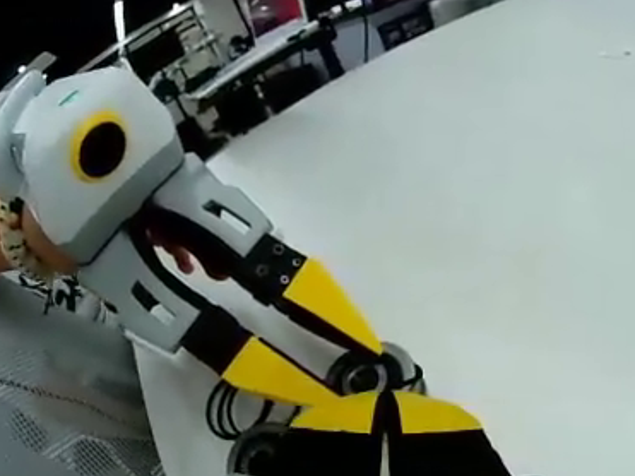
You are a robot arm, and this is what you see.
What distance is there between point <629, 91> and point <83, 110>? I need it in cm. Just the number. 40.2
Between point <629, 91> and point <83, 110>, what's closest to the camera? point <83, 110>
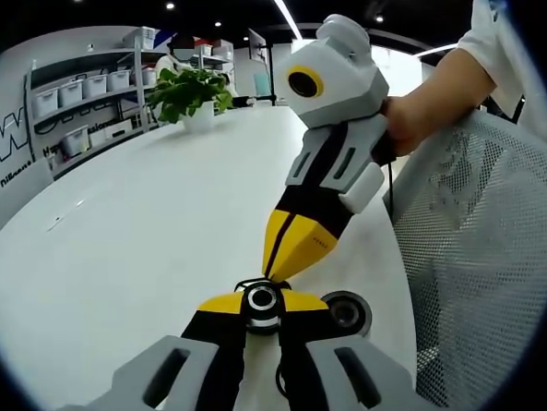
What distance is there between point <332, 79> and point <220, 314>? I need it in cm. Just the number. 15.0
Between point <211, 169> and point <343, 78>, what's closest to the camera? point <343, 78>
